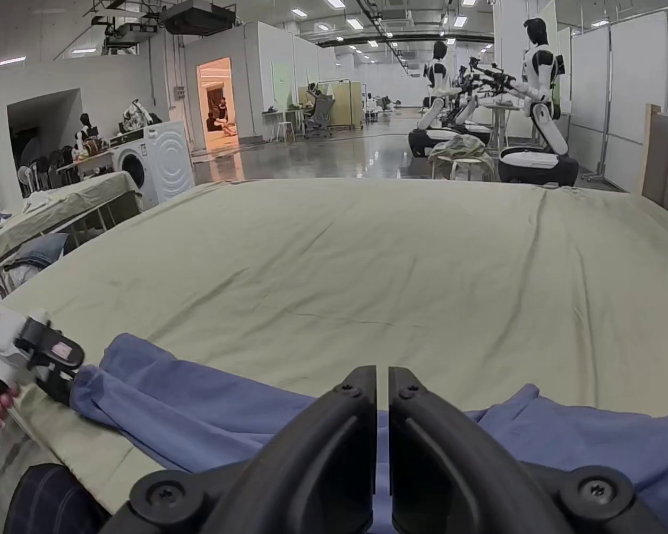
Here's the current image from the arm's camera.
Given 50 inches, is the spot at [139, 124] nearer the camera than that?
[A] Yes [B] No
B

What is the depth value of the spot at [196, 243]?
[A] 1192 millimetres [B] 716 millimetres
B

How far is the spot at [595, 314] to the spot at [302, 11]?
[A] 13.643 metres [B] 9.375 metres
B

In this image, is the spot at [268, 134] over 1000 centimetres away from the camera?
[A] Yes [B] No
B

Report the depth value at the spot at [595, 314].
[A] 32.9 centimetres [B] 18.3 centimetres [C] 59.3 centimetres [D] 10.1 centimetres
A

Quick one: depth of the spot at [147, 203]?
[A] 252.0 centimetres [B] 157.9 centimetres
A

